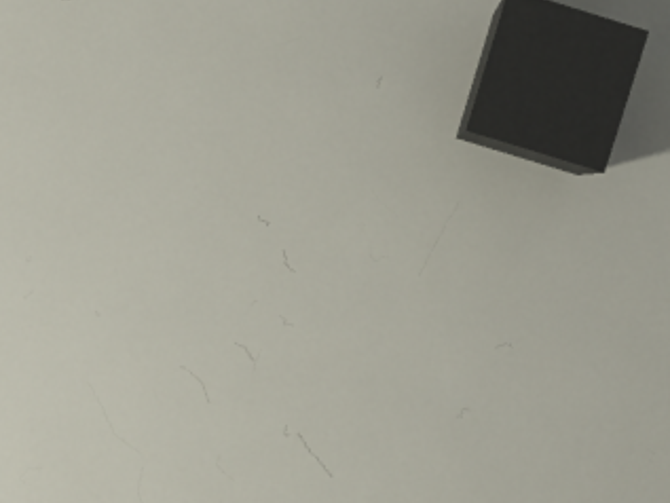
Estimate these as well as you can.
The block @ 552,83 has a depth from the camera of 7.8 inches.
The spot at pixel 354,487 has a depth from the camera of 9.1 inches.
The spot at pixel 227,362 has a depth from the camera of 9.1 inches.
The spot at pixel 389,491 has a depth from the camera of 9.1 inches.
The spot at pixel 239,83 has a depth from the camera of 9.0 inches.
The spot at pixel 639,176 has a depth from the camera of 8.9 inches.
